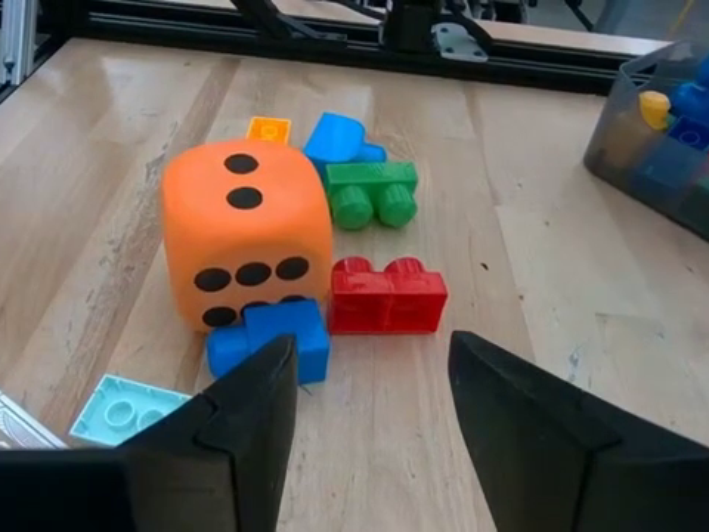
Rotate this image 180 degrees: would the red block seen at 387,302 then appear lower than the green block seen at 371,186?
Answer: No
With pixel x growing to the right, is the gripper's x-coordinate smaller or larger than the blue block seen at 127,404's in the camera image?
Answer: Larger
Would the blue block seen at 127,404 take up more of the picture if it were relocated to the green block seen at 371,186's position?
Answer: No
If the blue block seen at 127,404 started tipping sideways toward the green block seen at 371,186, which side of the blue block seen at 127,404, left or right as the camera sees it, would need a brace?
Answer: Right
